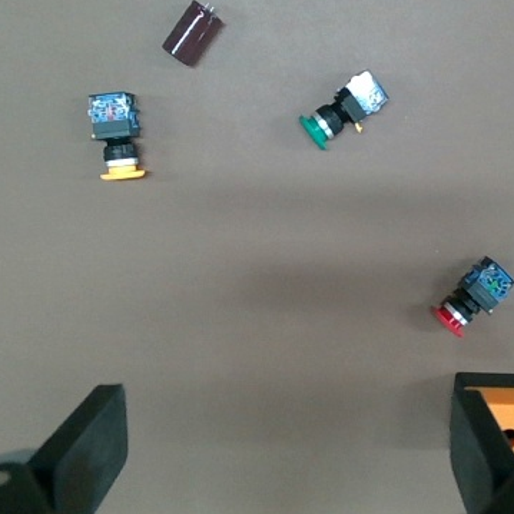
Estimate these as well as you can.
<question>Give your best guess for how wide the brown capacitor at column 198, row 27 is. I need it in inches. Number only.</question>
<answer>1.2</answer>
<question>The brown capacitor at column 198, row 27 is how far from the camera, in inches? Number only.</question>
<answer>19.1</answer>
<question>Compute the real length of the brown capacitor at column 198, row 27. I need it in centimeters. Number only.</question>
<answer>5.4</answer>
